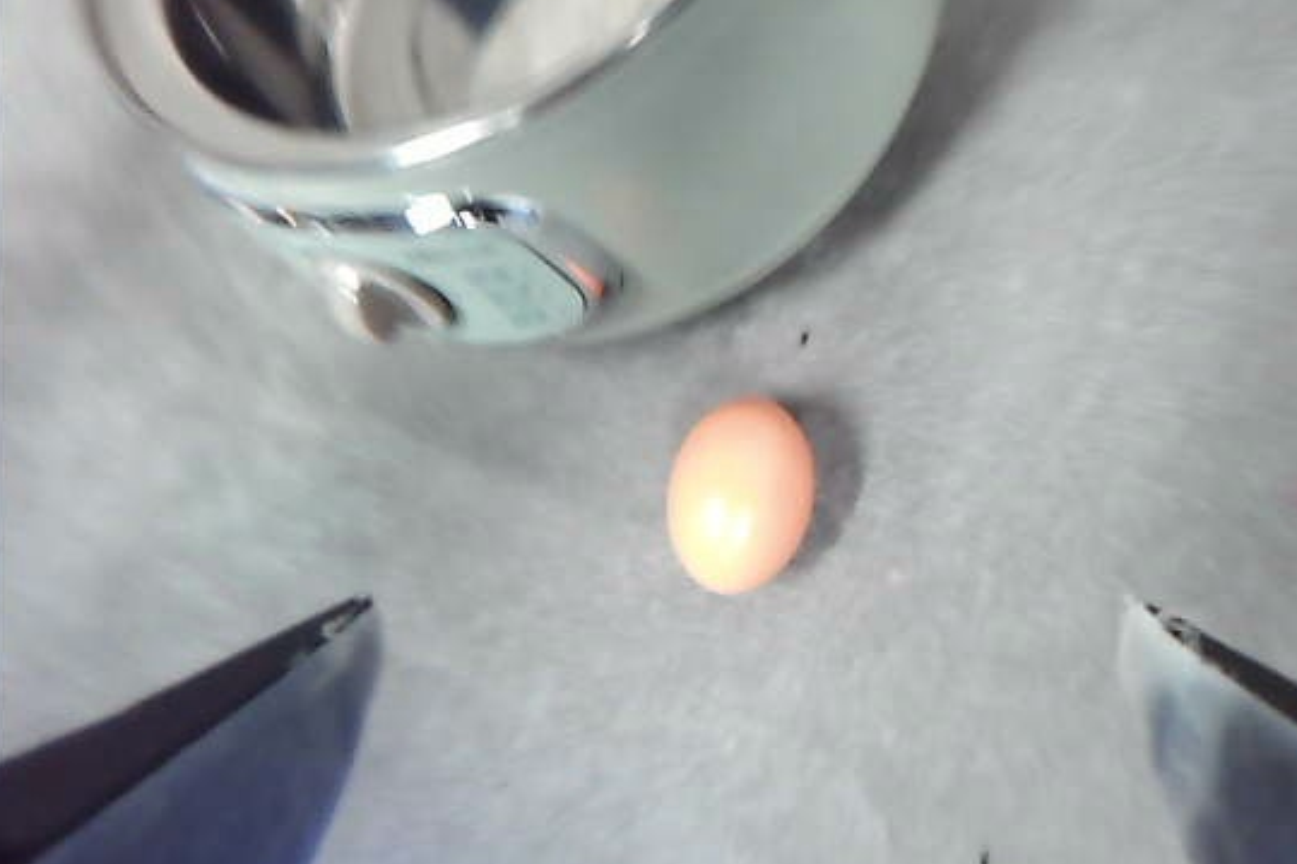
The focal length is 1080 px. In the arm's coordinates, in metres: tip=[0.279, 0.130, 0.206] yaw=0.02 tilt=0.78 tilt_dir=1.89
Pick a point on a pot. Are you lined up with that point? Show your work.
Pot: at (547, 90)
Spot straight below the gripper: (962, 745)
Gap right in the image ≈ -0.069 m
Gap up in the image ≈ 0.133 m
Image right, in the arm's axes = (cos(yaw), sin(yaw)) = (cos(0.02), sin(0.02)) = (1.000, 0.020)
Image up, in the arm's axes = (-sin(yaw), cos(yaw)) = (-0.020, 1.000)
Move = gap right × image right + gap up × image up = -0.069 × (1.000, 0.020) + 0.133 × (-0.020, 1.000) = (-0.072, 0.132) m
Goal = tip + move = (0.279, 0.130) + (-0.072, 0.132) = (0.207, 0.262) m
Length of the move = √((-0.072)² + 0.132²) = 0.150 m
Lined up (within 0.02 m)? 0.150 ≥ 0.02, so no
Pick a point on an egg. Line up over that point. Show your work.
Egg: at (744, 470)
Spot straight below the gripper: (962, 745)
Gap right in the image ≈ -0.054 m
Gap up in the image ≈ 0.073 m
Image right, in the arm's axes = (cos(yaw), sin(yaw)) = (cos(0.02), sin(0.02)) = (1.000, 0.020)
Image up, in the arm's axes = (-sin(yaw), cos(yaw)) = (-0.020, 1.000)
Move = gap right × image right + gap up × image up = -0.054 × (1.000, 0.020) + 0.073 × (-0.020, 1.000) = (-0.055, 0.072) m
Goal = tip + move = (0.279, 0.130) + (-0.055, 0.072) = (0.224, 0.202) m
Length of the move = √((-0.055)² + 0.072²) = 0.091 m
Lined up before moving (within 0.02 m)? 0.091 ≥ 0.02, so no
